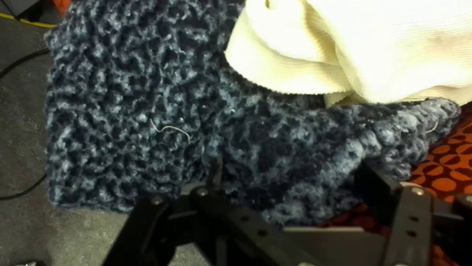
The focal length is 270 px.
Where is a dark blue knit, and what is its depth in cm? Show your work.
Position in the image: (121, 111)
Edge pixels: (46, 94), (450, 130)
Apparent size = √((450 - 46)² + (130 - 94)²) = 406 px
Real size ≈ 28.3 cm
Depth = focal length · real size / apparent size = 270 · 28.3 / 406 = 18.8 cm
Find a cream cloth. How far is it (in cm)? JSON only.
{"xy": [361, 48], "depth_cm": 14.5}
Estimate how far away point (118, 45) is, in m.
0.179
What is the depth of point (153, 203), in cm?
10.9
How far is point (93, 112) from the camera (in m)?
0.184
